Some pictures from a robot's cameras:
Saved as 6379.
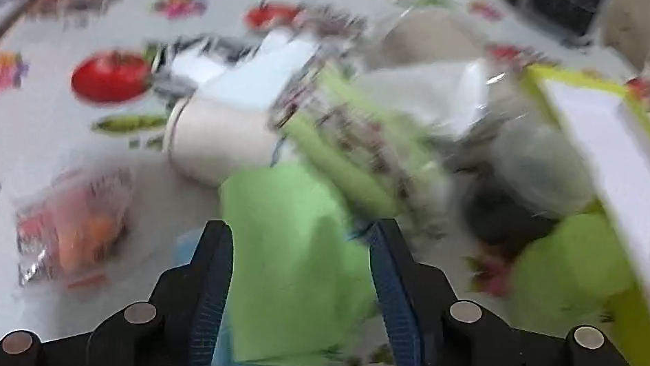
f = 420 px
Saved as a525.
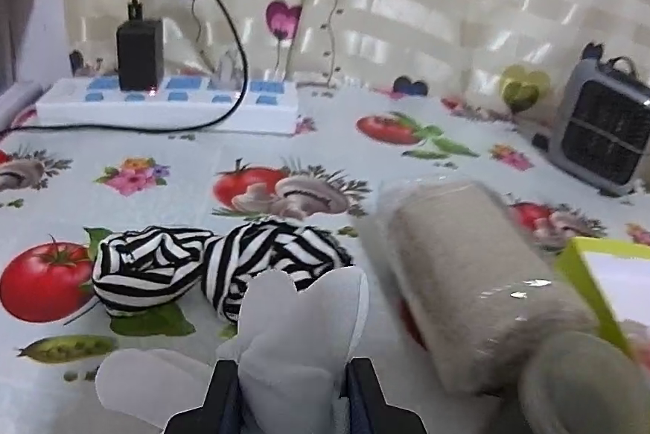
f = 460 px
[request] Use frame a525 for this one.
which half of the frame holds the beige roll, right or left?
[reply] Right
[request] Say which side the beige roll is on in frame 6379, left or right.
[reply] Left
